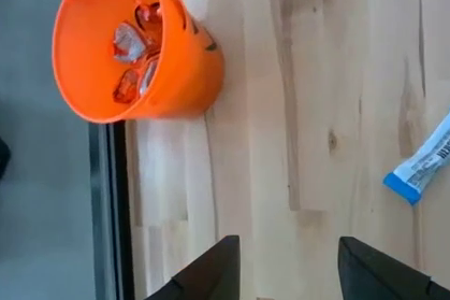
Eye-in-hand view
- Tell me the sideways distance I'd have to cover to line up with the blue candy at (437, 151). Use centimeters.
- Right: 13.8 centimeters.
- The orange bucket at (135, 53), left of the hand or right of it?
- Left.
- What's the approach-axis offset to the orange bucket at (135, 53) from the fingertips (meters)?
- 0.277 meters.
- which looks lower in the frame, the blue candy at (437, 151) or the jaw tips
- The jaw tips.
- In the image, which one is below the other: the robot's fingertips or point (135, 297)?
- Point (135, 297).
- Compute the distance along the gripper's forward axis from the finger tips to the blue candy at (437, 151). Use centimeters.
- 18.6 centimeters.
